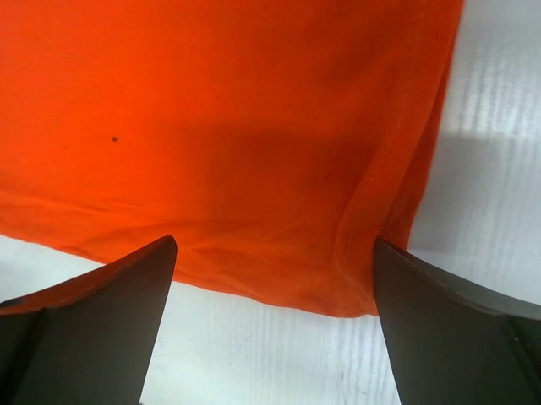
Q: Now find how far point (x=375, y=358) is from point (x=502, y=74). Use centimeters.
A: 14.2 cm.
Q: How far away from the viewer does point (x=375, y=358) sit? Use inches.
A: 6.8 in.
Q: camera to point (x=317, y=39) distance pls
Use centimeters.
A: 13.5 cm.
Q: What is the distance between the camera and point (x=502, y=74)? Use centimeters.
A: 11.8 cm.
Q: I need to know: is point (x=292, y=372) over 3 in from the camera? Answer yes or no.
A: Yes.
